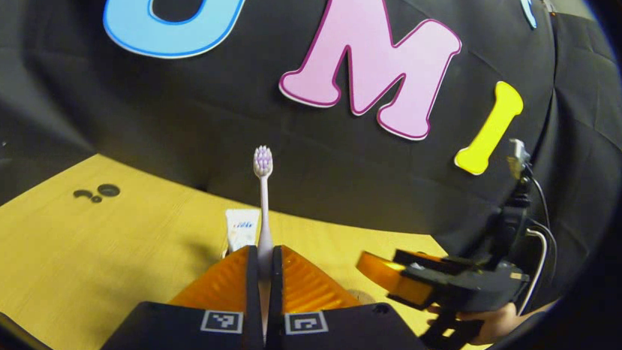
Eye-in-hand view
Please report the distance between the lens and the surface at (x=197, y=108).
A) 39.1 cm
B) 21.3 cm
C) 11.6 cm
A
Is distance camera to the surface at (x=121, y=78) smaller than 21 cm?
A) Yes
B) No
B
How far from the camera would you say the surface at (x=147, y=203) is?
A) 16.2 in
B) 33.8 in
A
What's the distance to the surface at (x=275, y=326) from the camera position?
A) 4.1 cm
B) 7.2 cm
B
